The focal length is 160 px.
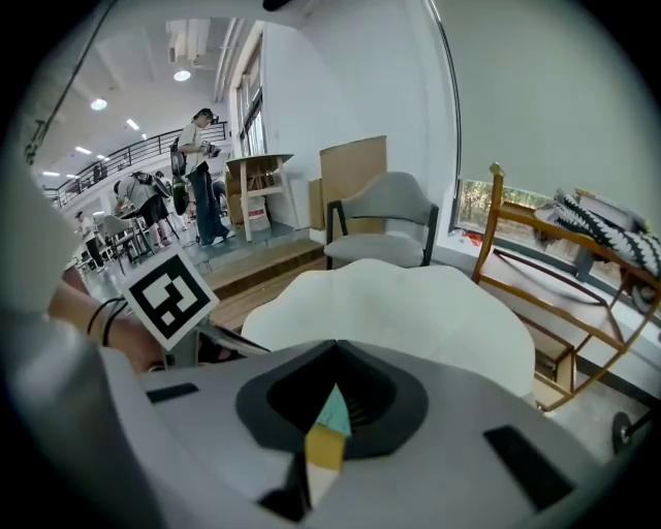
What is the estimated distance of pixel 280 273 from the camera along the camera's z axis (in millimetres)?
1178

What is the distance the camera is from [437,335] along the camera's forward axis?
0.352m

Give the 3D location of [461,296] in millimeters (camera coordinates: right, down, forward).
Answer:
(332, 83, 345)

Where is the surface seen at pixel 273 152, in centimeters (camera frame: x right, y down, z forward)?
(-89.5, -160.7, 185.8)

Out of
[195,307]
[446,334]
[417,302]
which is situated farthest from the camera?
[417,302]

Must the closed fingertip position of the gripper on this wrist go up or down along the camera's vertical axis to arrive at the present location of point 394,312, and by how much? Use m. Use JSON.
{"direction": "down", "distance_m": 0.095}

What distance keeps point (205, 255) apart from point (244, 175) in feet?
2.636

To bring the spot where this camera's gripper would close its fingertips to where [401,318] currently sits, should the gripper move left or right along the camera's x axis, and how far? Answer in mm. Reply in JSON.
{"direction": "right", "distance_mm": 204}

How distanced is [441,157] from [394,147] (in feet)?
0.937

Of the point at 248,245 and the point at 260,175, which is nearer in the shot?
the point at 248,245

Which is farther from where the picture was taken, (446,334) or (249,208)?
(249,208)

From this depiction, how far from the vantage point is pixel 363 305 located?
20.02 inches

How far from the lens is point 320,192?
1.338 meters

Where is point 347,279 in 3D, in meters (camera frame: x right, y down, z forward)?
(0.042, 0.052, 0.552)

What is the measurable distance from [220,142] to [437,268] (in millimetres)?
6853

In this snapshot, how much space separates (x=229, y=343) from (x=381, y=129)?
1138 mm

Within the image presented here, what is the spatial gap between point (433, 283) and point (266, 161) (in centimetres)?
167.8

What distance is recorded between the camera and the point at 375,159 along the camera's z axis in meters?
0.845

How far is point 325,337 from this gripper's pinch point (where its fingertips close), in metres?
0.468

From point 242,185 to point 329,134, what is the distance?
0.837 metres

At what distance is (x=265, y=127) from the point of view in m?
1.782

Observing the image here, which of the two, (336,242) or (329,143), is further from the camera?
(329,143)

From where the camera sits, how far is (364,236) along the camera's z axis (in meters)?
0.835

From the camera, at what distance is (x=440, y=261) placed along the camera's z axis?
2.577ft

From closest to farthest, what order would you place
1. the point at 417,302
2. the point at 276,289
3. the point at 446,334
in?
the point at 446,334 < the point at 417,302 < the point at 276,289

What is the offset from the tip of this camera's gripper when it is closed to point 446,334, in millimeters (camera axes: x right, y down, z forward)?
(295, 127, 229)

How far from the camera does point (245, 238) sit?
1514 millimetres
